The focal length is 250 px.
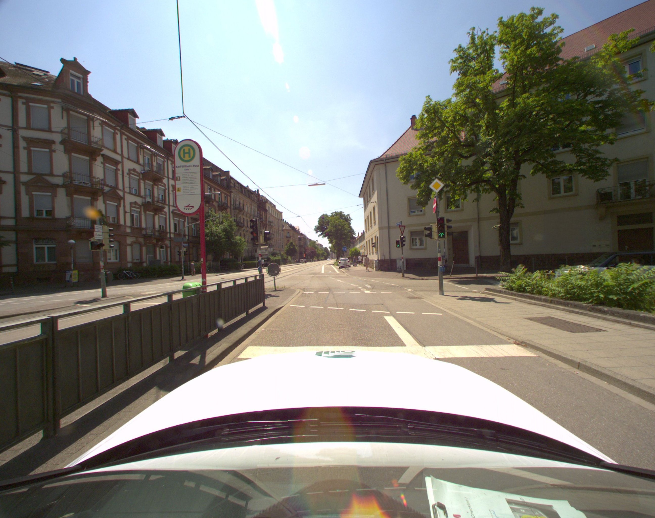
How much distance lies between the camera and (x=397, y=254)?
22.7 metres

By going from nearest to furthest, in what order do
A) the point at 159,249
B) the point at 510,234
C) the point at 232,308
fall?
1. the point at 232,308
2. the point at 510,234
3. the point at 159,249

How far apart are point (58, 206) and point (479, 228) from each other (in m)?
34.9

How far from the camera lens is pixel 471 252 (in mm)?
20375

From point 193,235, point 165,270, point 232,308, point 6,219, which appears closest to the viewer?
point 232,308

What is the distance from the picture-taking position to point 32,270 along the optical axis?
19.9 m

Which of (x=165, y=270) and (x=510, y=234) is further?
(x=165, y=270)

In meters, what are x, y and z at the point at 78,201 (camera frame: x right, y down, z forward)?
(-22.35, -4.86, 21.59)

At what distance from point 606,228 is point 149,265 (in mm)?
39910

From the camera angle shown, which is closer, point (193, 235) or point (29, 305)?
point (29, 305)

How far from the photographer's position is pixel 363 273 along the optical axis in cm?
2265

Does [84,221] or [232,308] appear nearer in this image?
[232,308]

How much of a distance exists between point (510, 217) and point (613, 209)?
5178 millimetres

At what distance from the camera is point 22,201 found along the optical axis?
1977cm

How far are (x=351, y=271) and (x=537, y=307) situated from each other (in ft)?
67.5

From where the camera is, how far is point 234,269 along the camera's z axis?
39949mm

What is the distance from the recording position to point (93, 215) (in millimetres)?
22134

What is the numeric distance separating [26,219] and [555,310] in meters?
33.6

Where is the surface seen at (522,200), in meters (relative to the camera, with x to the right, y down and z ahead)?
(14.04, -4.16, 18.11)

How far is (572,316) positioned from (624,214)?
16.1 meters

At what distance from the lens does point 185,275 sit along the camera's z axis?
29615mm

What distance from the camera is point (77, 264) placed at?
2129 centimetres

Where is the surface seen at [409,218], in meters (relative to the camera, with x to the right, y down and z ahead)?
(6.99, -3.46, 22.21)
